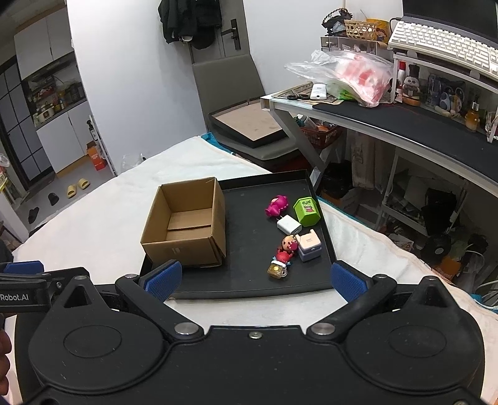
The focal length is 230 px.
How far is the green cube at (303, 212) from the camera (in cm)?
52.3
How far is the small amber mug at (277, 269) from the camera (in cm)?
43.7
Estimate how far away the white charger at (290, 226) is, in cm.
53.3
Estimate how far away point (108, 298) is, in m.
0.074
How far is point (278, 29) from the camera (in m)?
0.878
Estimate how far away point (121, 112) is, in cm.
142.5
